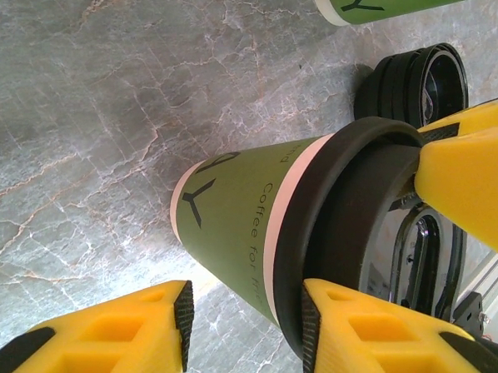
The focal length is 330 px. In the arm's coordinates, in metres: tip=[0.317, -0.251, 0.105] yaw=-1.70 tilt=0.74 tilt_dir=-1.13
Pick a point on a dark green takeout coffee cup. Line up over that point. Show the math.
Dark green takeout coffee cup: at (226, 223)
Spot straight below the gripper: (131, 230)
Error right in the image ≈ 0.012 m
Error up in the image ≈ 0.015 m
Image right, in the arm's axes = (cos(yaw), sin(yaw)) = (cos(-1.70), sin(-1.70)) = (-0.129, -0.992)
Image up, in the arm's axes = (-sin(yaw), cos(yaw)) = (0.992, -0.129)
Move = error right × image right + error up × image up = 0.012 × (-0.129, -0.992) + 0.015 × (0.992, -0.129) = (0.013, -0.014) m
New position = tip + move = (0.317, -0.251) + (0.013, -0.014) = (0.330, -0.265) m
Length of the move = √(0.013² + (-0.014)²) = 0.019 m
Lined up before moving (within 0.02 m)? 0.019 < 0.02, so yes
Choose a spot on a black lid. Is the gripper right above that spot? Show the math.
Black lid: at (335, 215)
Spot straight below the gripper: (131, 230)
Error right in the image ≈ 0.021 m
Error up in the image ≈ 0.023 m
Image right, in the arm's axes = (cos(yaw), sin(yaw)) = (cos(-1.70), sin(-1.70)) = (-0.129, -0.992)
Image up, in the arm's axes = (-sin(yaw), cos(yaw)) = (0.992, -0.129)
Move = error right × image right + error up × image up = 0.021 × (-0.129, -0.992) + 0.023 × (0.992, -0.129) = (0.020, -0.024) m
New position = tip + move = (0.317, -0.251) + (0.020, -0.024) = (0.337, -0.275) m
Length of the move = √(0.020² + (-0.024)²) = 0.031 m
Lined up (within 0.02 m)? 0.031 ≥ 0.02, so no
